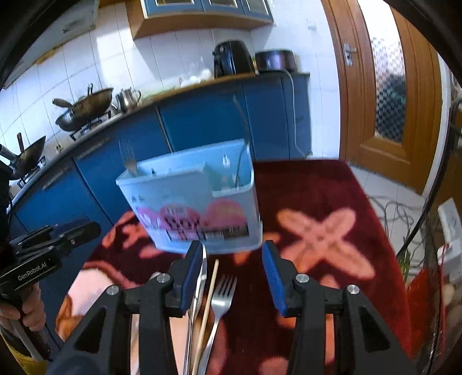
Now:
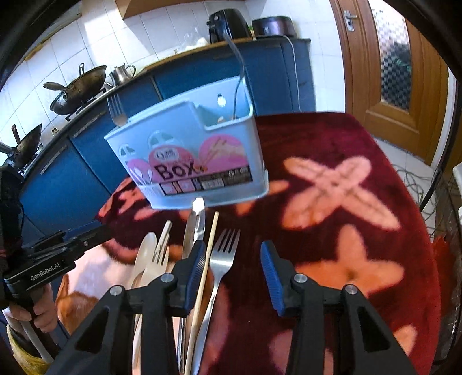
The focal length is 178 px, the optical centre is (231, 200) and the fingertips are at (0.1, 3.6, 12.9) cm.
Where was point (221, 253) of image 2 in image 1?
[221, 296]
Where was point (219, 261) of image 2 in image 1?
[219, 302]
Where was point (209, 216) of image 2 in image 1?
[211, 263]
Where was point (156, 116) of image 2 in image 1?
[169, 178]
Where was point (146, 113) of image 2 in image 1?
[158, 167]
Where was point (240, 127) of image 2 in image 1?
[242, 195]
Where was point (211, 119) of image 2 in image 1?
[216, 179]
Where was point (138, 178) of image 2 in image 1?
[147, 222]
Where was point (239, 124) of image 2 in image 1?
[241, 193]
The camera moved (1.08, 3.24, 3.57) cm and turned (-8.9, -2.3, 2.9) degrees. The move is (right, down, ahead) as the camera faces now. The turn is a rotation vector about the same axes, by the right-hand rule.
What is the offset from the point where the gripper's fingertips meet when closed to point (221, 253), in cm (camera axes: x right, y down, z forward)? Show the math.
In image 1: (221, 296)
Lens distortion: large, but it mostly cancels out here
With the camera's turn undone = (221, 296) rotated by (8.9, 2.3, -2.9) degrees = (232, 263)
Parallax in x = 232 - 221 = 11 px
Pixels from centre = 232 - 231 = 1 px
Depth = (focal length * move right - pixels from centre * move ahead) / parallax = (178 * 1.08 - 1 * 3.57) / 11 = (192.24 - 3.57) / 11 = 188.67 / 11 = 17.2 cm
Right of the camera: about -1.0 cm
Down from the camera: about 5.3 cm
Offset = (right, down, depth) - fingertips = (-1.0, 5.3, 17.2) - (0.1, 3.6, 12.9) = (-1.1, 1.7, 4.3) cm
If I closed now, would that point be between the fingertips? no
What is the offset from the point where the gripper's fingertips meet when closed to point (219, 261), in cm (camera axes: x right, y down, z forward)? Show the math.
In image 1: (219, 302)
Lens distortion: large, but it mostly cancels out here
With the camera's turn undone = (219, 302) rotated by (8.9, 2.3, -2.9) degrees = (231, 268)
Parallax in x = 231 - 219 = 12 px
Pixels from centre = 231 - 231 = 0 px
Depth = (focal length * move right - pixels from centre * move ahead) / parallax = (178 * 1.08 - 0 * 3.57) / 12 = (192.24 - 0) / 12 = 192.24 / 12 = 16.0 cm
Right of the camera: about -1.2 cm
Down from the camera: about 5.8 cm
Offset = (right, down, depth) - fingertips = (-1.2, 5.8, 16.0) - (0.1, 3.6, 12.9) = (-1.3, 2.2, 3.1) cm
If I closed now, would that point be between the fingertips? no
